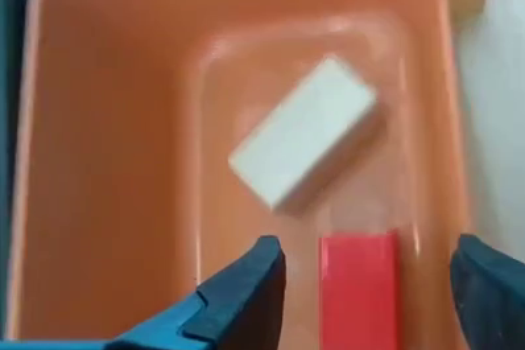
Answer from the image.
Q: Need depth of the red block at (359, 267) from the camera.
A: 161 mm
Q: Teleop check: in the wrist view, should I jog up or down to line up with the red block at (359, 267), and how far?
A: Down 29 mm
